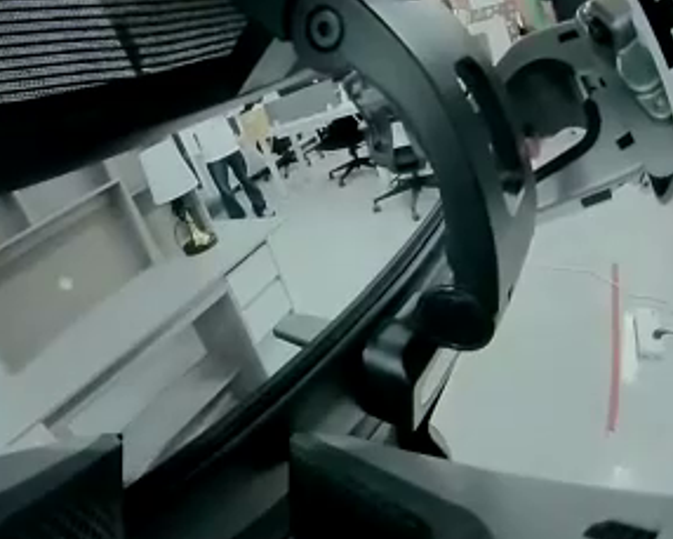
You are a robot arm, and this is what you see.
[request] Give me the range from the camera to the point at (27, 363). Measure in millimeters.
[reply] 754 mm
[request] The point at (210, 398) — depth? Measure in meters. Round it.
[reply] 1.13 m
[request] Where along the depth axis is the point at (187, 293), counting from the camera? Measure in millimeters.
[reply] 913 mm
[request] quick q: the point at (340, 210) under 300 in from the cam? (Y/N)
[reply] Y
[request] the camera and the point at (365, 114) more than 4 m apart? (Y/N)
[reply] N
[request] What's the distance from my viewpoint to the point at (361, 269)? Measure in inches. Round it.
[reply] 86 in
